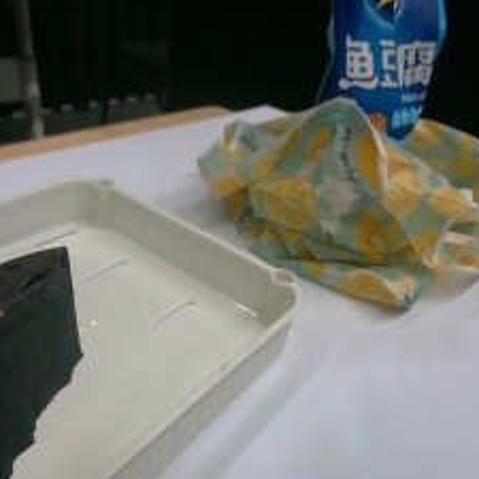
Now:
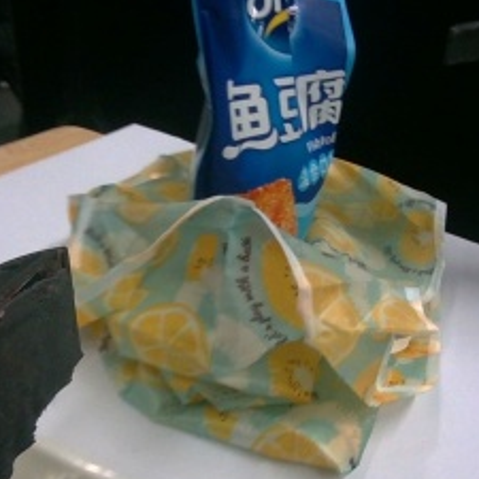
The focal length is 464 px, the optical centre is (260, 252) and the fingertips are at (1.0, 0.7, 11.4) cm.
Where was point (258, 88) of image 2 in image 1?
[368, 45]
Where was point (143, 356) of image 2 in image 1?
[270, 214]
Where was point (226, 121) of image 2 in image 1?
[343, 63]
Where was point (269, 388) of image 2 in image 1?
[353, 240]
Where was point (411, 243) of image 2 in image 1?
out of view
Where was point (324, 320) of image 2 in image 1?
[395, 183]
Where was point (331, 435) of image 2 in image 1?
[393, 278]
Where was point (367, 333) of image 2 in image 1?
[424, 198]
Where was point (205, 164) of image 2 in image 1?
[325, 90]
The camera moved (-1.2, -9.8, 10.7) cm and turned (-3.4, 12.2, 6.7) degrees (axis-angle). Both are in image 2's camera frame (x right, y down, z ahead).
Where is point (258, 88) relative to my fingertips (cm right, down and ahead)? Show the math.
Same point in image 1: (368, 45)
Lens distortion: small
Corrected for the turn = (368, 45) rotated by (3.4, -12.2, -6.7) degrees = (243, 10)
Disparity in y = 10 - 88 = -78 px
Pixels from centre = 10 - 252 = -242 px
Depth = (focal length · move down - pixels from centre · move ahead) / disparity = (464 · (-9.8) - (-242) · 10.7) / (-78) = (-4547.2 - (-2589.4)) / (-78) = -1957.8 / (-78) = 25.1 cm
Right of the camera = (x - centre x) · depth / focal length = (258 - 260) · 25.1 / 464 = -0.1 cm
Down from the camera = (y - centre y) · depth / focal length = (88 - 252) · 25.1 / 464 = -8.9 cm
From the fingertips = (right, down, depth) - fingertips = (-0.1, -8.9, 25.1) - (1.0, 0.7, 11.4) = (-1.1, -9.6, 13.7) cm
Would the fingertips close on that exact spot? no
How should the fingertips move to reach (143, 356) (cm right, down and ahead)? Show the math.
Same point in image 1: (270, 214)
Lens distortion: small
Corrected for the turn = (270, 214) rotated by (3.4, -12.2, -6.7) degrees = (164, 190)
Disparity in y = 190 - 356 = -166 px
Pixels from centre = 190 - 252 = -62 px
Depth = (focal length · move down - pixels from centre · move ahead) / disparity = (464 · (-9.8) - (-62) · 10.7) / (-166) = (-4547.2 - (-663.4)) / (-166) = -3883.8 / (-166) = 23.4 cm
Right of the camera = (x - centre x) · depth / focal length = (143 - 260) · 23.4 / 464 = -5.9 cm
Down from the camera = (y - centre y) · depth / focal length = (356 - 252) · 23.4 / 464 = 5.2 cm
From the fingertips = (right, down, depth) - fingertips = (-5.9, 5.2, 23.4) - (1.0, 0.7, 11.4) = (-6.9, 4.5, 12.0) cm
Would the fingertips close on that exact spot? no
